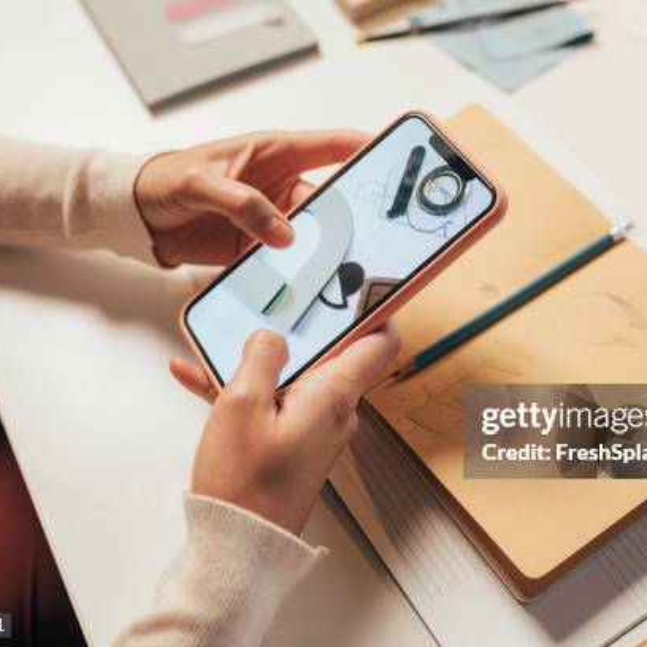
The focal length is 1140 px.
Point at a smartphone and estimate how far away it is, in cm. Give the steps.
Position in the image: (349, 252)
Opposite edges: (203, 360), (470, 160)
Span in pixels = √((470 − 203)² + (360 − 160)²) = 334 px
True span ≈ 16.1 cm
Depth = focal length × true span / span in pixels = 1140 × 16.1 / 334 = 55.0 cm
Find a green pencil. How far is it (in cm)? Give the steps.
Position in the image: (513, 302)
Opposite edges: (392, 378), (630, 225)
Span in pixels = √((630 − 392)² + (378 − 225)²) = 283 px
True span ≈ 14.2 cm
Depth = focal length × true span / span in pixels = 1140 × 14.2 / 283 = 57.2 cm
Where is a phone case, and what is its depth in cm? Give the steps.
Position in the image: (401, 290)
Opposite edges: (205, 373), (490, 179)
Span in pixels = √((490 − 205)² + (373 − 179)²) = 345 px
True span ≈ 16.1 cm
Depth = focal length × true span / span in pixels = 1140 × 16.1 / 345 = 53.2 cm
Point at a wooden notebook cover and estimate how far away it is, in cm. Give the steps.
Position in the image: (554, 348)
Opposite edges: (530, 595), (568, 186)
Span in pixels = √((568 − 530)² + (595 − 186)²) = 411 px
True span ≈ 20.2 cm
Depth = focal length × true span / span in pixels = 1140 × 20.2 / 411 = 56.0 cm
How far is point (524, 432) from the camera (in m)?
0.540
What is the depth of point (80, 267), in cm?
62.4
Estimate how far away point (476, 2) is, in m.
0.722
